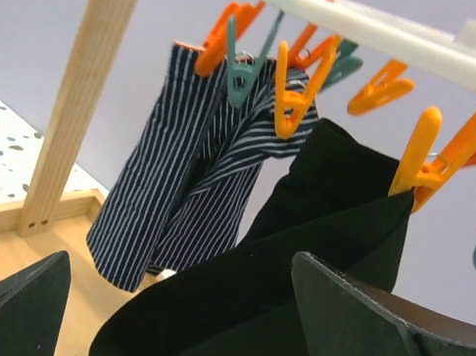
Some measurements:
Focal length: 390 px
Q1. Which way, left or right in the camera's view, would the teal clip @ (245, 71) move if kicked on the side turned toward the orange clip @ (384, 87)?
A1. left

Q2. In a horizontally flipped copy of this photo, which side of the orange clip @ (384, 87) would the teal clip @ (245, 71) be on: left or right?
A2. right

